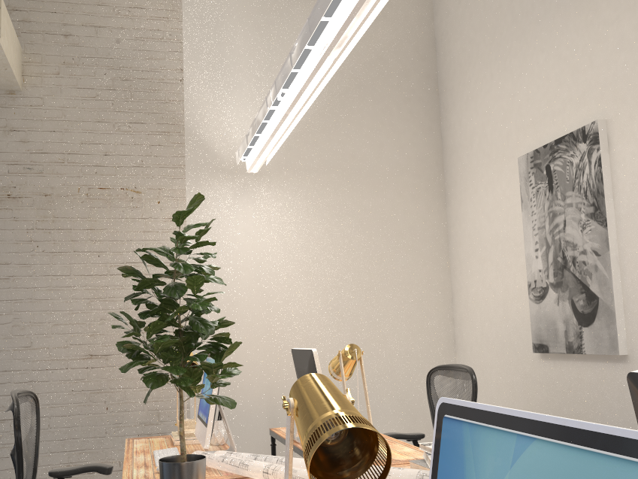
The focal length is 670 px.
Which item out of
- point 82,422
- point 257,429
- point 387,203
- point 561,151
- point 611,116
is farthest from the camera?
point 387,203

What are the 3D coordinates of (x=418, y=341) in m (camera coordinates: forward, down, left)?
(4.94, 0.75, -0.74)

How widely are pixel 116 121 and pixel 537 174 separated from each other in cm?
278

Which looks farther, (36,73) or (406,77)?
(406,77)

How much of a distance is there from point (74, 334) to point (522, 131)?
3.14 metres

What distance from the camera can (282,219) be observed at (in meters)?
4.80

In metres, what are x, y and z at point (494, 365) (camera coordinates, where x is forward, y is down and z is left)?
(4.48, 0.85, -1.17)

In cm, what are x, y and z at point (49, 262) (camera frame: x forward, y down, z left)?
(433, 15, 178)

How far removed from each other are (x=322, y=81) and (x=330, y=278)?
6.98ft

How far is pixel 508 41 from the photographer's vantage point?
171 inches

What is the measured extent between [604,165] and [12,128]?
363 cm

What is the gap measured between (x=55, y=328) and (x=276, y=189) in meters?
1.78

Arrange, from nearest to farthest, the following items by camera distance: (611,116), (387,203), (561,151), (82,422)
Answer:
(611,116) < (561,151) < (82,422) < (387,203)

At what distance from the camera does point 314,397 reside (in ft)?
3.47

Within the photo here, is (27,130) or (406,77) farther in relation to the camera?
(406,77)

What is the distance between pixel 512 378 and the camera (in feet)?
14.0

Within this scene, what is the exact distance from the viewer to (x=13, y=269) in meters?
4.27

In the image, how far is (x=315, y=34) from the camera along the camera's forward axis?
106 inches

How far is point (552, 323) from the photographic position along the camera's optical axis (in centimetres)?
378

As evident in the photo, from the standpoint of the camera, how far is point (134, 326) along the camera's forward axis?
7.64ft

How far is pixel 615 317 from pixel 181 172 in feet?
9.51

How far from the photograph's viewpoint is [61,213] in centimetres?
440

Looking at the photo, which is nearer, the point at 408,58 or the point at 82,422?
the point at 82,422
